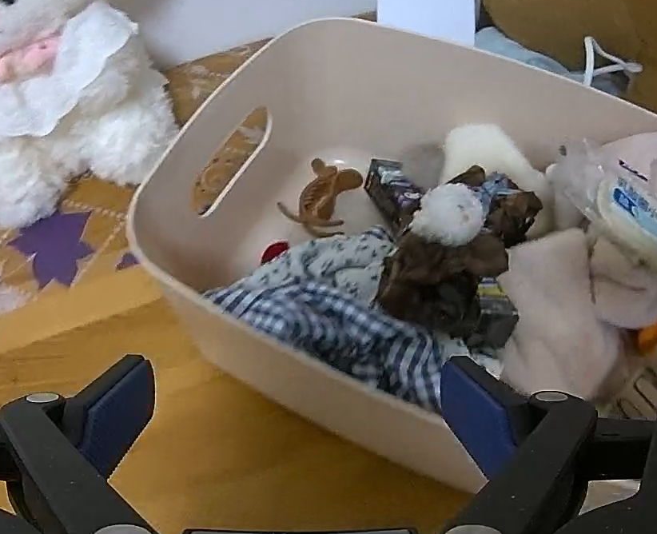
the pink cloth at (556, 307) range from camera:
268 millimetres
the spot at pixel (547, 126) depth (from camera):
328 millimetres
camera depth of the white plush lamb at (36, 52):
323 millimetres
